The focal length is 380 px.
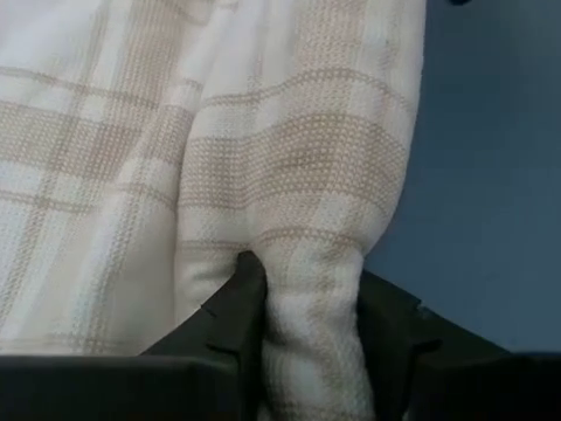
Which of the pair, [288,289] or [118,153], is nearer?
[288,289]

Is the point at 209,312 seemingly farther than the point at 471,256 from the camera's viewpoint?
No

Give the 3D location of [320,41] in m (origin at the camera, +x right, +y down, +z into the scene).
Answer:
(0.010, -0.042, 0.095)

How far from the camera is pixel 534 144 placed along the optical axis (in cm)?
14.1

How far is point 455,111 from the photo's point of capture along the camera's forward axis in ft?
0.444

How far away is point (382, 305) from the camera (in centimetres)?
7.5

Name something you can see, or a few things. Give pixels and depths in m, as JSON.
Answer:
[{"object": "rolled cloth", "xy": [282, 177], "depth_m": 0.092}]

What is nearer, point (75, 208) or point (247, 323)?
point (247, 323)

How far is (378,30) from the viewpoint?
0.316 feet

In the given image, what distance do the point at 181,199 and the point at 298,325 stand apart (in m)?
0.050

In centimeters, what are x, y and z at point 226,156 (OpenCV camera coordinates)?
(-1.5, -1.5, 10.4)

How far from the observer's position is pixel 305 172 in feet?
0.293

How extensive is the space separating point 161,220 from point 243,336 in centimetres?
5.8

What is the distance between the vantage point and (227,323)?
66mm

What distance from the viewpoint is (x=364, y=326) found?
0.255ft

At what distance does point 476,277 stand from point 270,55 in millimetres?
89

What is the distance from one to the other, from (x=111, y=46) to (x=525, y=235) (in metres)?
0.160

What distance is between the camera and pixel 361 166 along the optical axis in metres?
0.087
